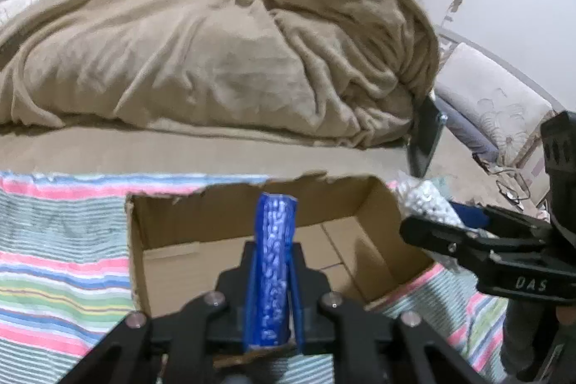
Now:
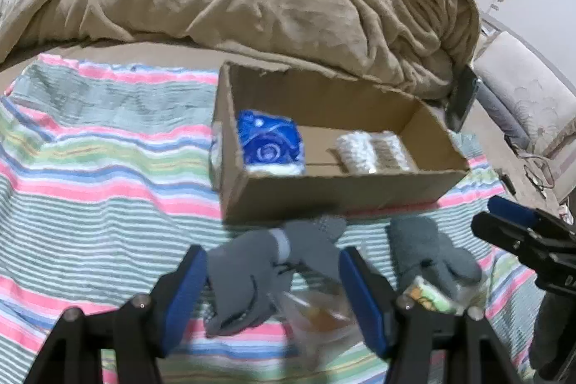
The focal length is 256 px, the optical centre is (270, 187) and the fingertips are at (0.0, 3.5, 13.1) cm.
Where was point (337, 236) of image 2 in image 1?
[275, 379]
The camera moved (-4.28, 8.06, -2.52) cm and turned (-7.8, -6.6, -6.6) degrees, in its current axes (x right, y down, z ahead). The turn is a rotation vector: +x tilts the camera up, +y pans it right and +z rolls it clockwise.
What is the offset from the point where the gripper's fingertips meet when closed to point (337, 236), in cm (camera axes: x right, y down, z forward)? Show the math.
In image 1: (275, 379)
Lens distortion: too large to triangulate
Estimated depth ≈ 19.0 cm
Right of the camera ≈ 5.2 cm
Down from the camera ≈ 3.8 cm
Offset = (right, down, depth) − fingertips = (5.2, 3.8, 19.0) − (0.0, 3.5, 13.1) = (5.2, 0.3, 5.9) cm
Between the fingers? no
